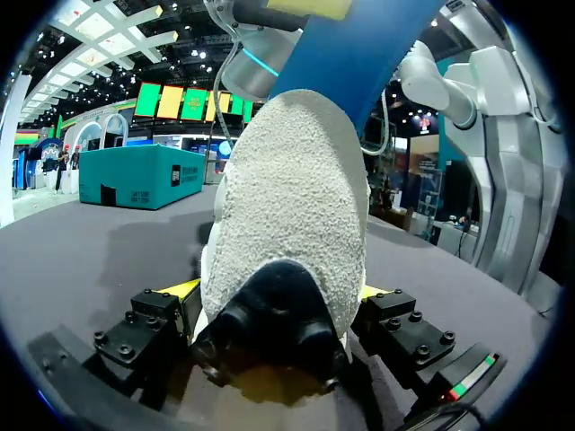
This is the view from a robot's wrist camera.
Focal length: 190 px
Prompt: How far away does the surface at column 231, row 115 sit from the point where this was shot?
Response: Looks like 2.171 m.

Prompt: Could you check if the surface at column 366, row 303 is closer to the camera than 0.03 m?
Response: No.

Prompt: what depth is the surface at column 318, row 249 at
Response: Looks like 0.057 m.

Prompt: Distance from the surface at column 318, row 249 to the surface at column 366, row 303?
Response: About 0.042 m, straight-line.

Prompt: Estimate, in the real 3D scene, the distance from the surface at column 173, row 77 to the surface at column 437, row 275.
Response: Estimated: 7.166 m.

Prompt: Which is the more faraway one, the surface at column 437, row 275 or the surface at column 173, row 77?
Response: The surface at column 173, row 77, it's more distant.

